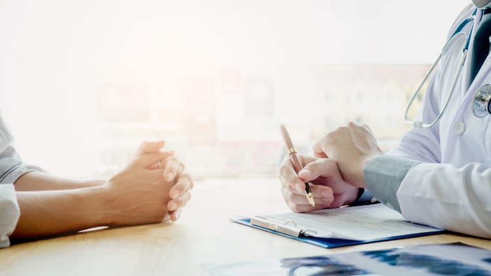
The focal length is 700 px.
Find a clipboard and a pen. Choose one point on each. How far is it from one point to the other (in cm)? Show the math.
Clipboard: at (324, 241), depth: about 89.9 cm
Pen: at (296, 161), depth: about 118.2 cm
Offset across the image: about 9.5 cm
Depth offset = 118.2 - 89.9 = 28.3 cm
Total distance = sqrt(offset across the image^2 + depth offset^2) = sqrt(9.5^2 + 28.3^2) = 29.9 cm
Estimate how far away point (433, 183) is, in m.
0.982
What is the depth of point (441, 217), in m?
0.963
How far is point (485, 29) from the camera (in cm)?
121.2
